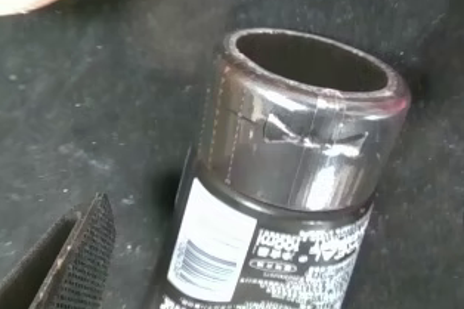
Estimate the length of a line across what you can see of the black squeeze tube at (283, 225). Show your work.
Actual size ~ 4.8 cm
Edge pixels: (179, 192), (358, 249)
Size in pixels = sqrt((358 - 179)**2 + (249 - 192)**2) = 188 px
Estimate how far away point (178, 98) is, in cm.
13.8
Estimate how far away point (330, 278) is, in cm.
12.7
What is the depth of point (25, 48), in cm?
13.0
